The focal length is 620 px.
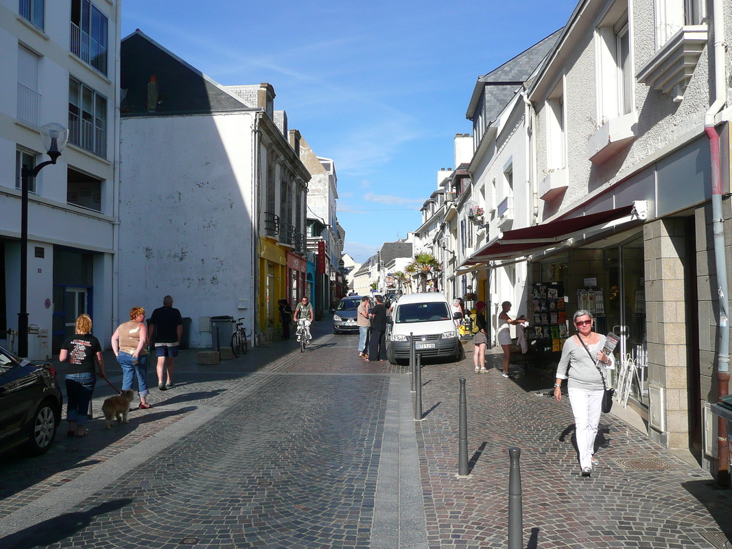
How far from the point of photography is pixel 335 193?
69113 millimetres

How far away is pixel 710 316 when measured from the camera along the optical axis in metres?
5.92

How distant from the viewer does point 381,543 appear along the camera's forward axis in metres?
4.45

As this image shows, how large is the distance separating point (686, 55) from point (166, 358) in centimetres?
1020

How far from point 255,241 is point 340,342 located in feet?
16.8

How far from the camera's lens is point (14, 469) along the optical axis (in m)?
6.40

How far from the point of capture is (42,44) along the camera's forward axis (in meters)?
16.3

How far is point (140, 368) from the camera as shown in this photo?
9627 mm

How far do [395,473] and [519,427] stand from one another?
8.42 ft

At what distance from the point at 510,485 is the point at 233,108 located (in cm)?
2081

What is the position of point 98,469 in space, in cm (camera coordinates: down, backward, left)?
(203, -641, 279)

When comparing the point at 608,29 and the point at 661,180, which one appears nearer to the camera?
the point at 661,180

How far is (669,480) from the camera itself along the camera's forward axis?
5730 millimetres

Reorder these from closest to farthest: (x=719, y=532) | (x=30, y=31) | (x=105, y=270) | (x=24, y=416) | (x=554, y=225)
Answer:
(x=719, y=532) → (x=24, y=416) → (x=554, y=225) → (x=30, y=31) → (x=105, y=270)

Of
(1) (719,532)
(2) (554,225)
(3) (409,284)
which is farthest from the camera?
(3) (409,284)

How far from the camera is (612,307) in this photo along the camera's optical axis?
1008cm

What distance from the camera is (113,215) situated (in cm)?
2022

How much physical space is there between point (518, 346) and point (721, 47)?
8.75 m

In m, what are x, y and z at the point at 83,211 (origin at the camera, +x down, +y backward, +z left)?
(-1.87, -18.30, 8.42)

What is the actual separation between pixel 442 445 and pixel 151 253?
17.2 meters

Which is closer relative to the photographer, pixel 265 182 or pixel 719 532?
pixel 719 532

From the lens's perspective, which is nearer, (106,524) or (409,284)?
(106,524)

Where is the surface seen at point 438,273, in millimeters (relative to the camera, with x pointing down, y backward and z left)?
(-75, -46272, -5465)
